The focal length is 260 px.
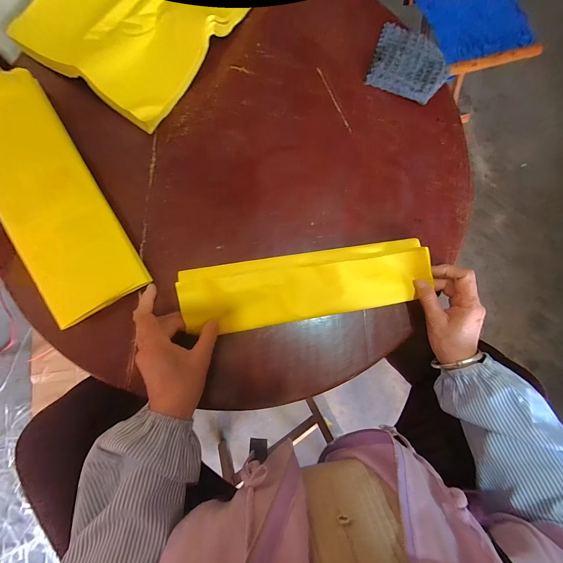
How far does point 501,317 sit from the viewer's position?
1.06 metres

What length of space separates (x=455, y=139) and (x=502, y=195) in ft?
2.71

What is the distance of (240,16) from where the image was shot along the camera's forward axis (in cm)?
43.6

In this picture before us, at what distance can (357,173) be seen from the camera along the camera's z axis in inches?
16.89

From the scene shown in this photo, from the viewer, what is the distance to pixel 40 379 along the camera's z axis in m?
0.78

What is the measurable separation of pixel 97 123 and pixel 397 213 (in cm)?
49.9

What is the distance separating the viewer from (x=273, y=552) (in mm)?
192

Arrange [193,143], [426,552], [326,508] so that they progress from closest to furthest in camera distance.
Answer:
[426,552], [326,508], [193,143]

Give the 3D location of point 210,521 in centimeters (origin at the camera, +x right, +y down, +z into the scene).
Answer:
(-6.2, 21.1, 23.2)

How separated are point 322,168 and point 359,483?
41.2 centimetres

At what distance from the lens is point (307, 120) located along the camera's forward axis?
43.0 cm

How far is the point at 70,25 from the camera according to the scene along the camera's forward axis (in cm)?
37.8

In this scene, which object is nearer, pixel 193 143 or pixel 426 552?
pixel 426 552

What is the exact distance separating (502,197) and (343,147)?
98.2cm

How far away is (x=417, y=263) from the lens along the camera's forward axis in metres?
0.38

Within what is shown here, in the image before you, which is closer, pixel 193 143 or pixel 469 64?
pixel 193 143

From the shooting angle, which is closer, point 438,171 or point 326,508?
point 326,508

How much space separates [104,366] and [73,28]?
1.581 feet

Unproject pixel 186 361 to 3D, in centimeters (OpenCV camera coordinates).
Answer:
(-11.0, 9.3, 30.6)

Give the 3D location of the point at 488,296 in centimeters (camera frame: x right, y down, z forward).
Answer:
(83.5, 6.0, 106.6)

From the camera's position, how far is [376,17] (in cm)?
46.3

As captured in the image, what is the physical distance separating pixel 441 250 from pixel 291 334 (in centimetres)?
28.0

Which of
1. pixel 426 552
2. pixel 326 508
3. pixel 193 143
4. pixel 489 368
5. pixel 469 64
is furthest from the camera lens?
pixel 469 64
